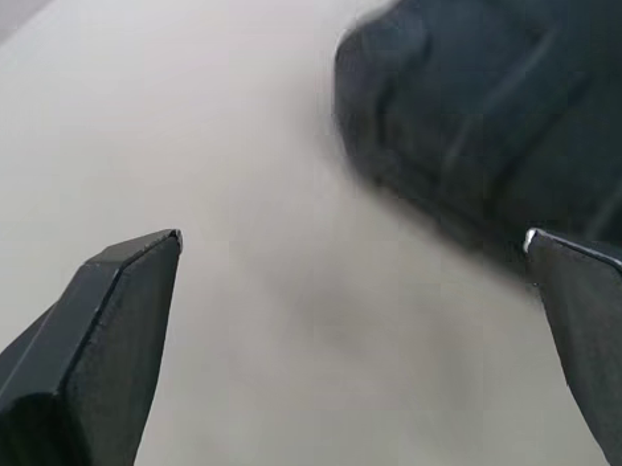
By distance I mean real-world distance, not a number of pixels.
how far the point at (x=613, y=358) from the point at (x=27, y=334)
Use a full sentence.
The distance separating the point at (x=613, y=358) and the point at (x=27, y=334) is roughly 8.0 centimetres.

Checking: how far is the point at (x=613, y=358) from my camera right now? Tell me briefly.
The point at (x=613, y=358) sits 7.6 centimetres from the camera.

Which is further into the scene, the point at (x=74, y=295) or the point at (x=160, y=358)? Use a full sentence.
Between the point at (x=74, y=295) and the point at (x=160, y=358), the greater distance from the camera belongs to the point at (x=160, y=358).

Length of the straight line joining the point at (x=115, y=285) and the point at (x=575, y=249)? Use a full sentence.
distance from the point at (x=115, y=285) to the point at (x=575, y=249) is roughly 7.2 centimetres

How far back from the lens is the point at (x=115, y=285)? Use a full sentence.
From the viewpoint of this photo, the point at (x=115, y=285) is 7.2 centimetres away.

Tell me how far into the scene the point at (x=593, y=268) sits, measured from the camera. Use a full sentence.
Relative to the camera, the point at (x=593, y=268) sits at a depth of 8.0 centimetres.

